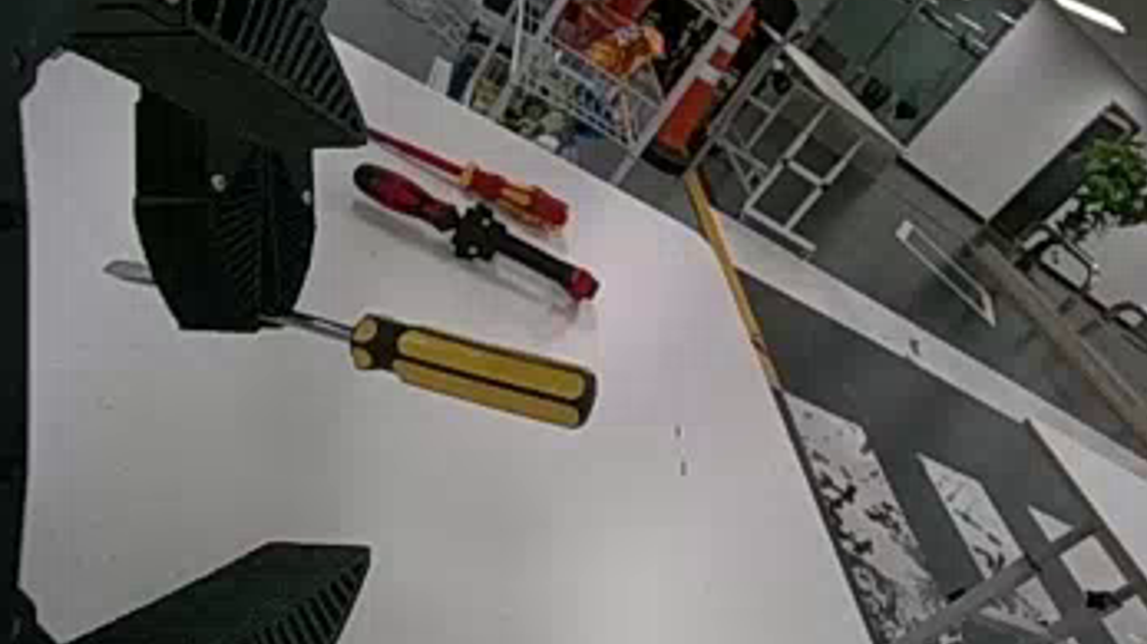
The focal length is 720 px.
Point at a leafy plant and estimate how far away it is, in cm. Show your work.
Location: (1115, 199)
Edges: (1090, 146), (1112, 225)
Span in the image = sqrt((1112 - 1090)**2 + (225 - 146)**2) = 82 px
Real span ~ 78.7 cm
Distance = focal length * real span / span in the image = 720 * 78.7 / 82 = 691.0 cm
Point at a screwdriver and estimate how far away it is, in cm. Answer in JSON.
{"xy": [517, 384], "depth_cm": 21.6}
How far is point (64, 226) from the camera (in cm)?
36.2
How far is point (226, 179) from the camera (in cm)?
22.4
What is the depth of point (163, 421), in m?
0.318
